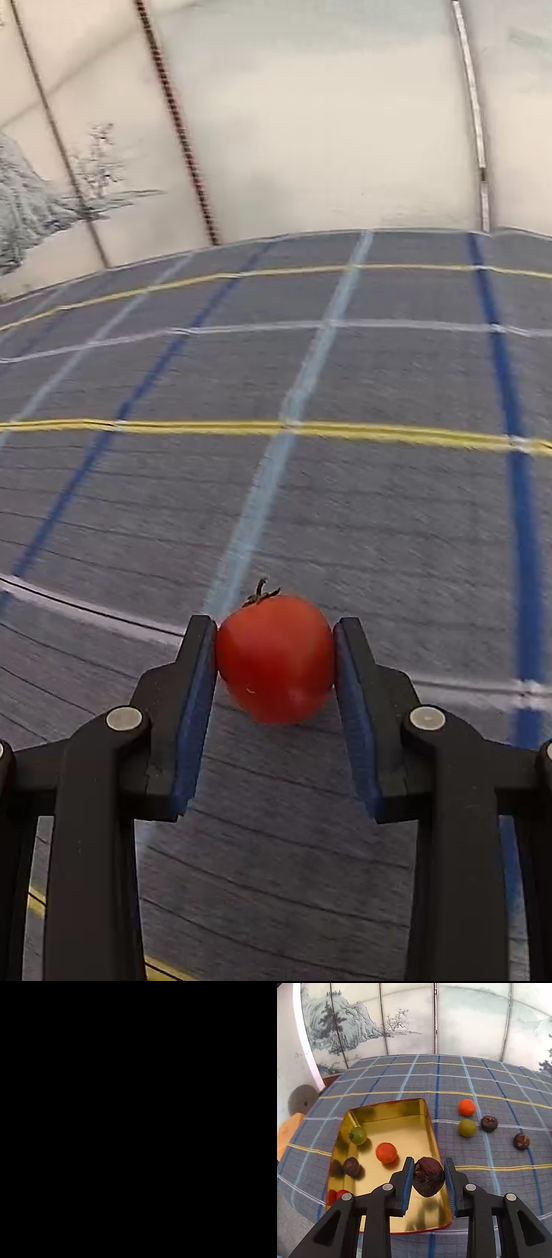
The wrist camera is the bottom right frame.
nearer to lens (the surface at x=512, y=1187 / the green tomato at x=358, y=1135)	surface at x=512, y=1187
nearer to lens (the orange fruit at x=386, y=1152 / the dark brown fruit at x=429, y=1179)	dark brown fruit
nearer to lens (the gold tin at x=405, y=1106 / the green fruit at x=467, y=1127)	green fruit
